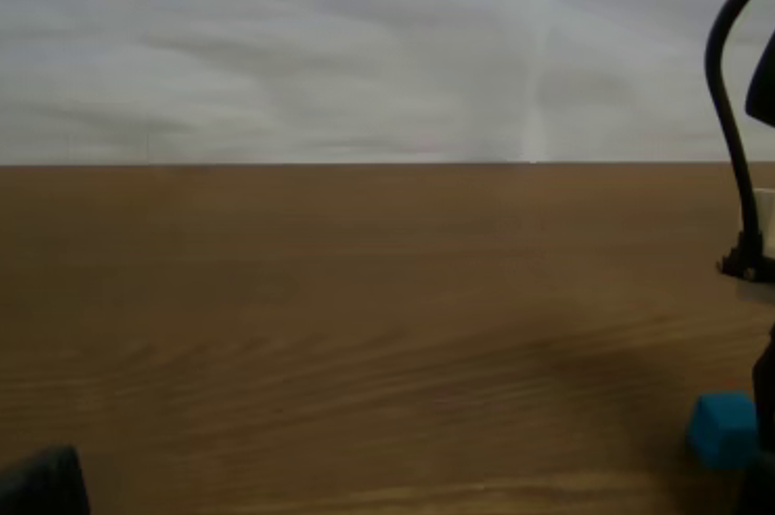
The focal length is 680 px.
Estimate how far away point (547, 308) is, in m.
0.455
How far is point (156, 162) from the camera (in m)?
0.616
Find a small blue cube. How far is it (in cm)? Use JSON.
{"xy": [721, 432], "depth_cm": 33.2}
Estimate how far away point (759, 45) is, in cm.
66.0
